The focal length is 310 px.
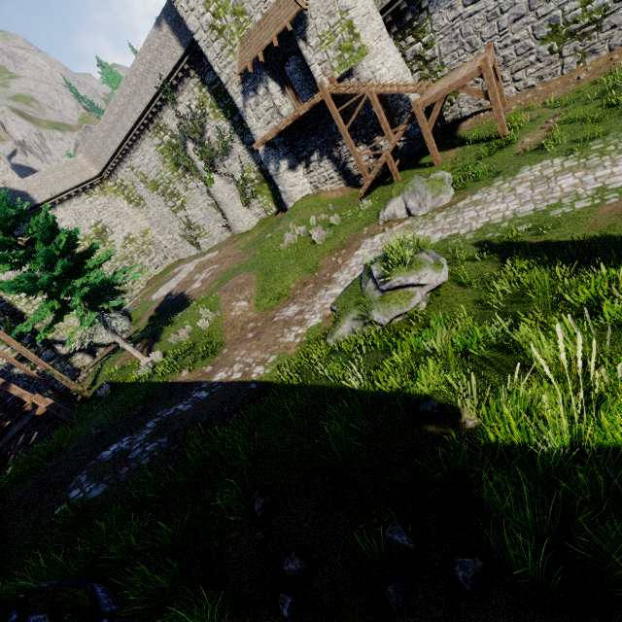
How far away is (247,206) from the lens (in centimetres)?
3222

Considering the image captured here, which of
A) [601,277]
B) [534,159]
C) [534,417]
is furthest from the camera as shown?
[534,159]

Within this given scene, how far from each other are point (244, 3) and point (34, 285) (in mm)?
19162

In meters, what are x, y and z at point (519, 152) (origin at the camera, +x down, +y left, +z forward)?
(-6.42, -8.43, 12.57)

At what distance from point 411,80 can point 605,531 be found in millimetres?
21979

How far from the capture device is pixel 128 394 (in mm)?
12242

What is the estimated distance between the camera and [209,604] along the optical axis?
395 cm

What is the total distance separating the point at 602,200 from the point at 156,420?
14.0 meters

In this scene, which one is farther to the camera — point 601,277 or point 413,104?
point 413,104

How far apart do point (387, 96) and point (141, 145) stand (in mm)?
26744

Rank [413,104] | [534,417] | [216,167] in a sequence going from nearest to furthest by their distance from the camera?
[534,417] → [413,104] → [216,167]

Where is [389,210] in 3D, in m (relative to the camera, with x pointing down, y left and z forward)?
(-4.81, -3.74, 14.86)

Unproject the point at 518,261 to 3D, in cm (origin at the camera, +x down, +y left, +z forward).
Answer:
(-121, -510, 764)

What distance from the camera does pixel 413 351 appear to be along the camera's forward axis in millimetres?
6867

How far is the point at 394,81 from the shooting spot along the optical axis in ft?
57.6

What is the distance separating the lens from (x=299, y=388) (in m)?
8.16

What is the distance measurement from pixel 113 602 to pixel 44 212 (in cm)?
1596

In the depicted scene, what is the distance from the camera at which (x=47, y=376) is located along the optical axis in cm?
2280

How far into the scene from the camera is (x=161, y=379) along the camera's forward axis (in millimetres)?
12641

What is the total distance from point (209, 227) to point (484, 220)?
3254 centimetres

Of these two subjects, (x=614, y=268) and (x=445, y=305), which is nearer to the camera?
(x=614, y=268)

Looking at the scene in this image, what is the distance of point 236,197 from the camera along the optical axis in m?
31.8

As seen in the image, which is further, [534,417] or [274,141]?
[274,141]
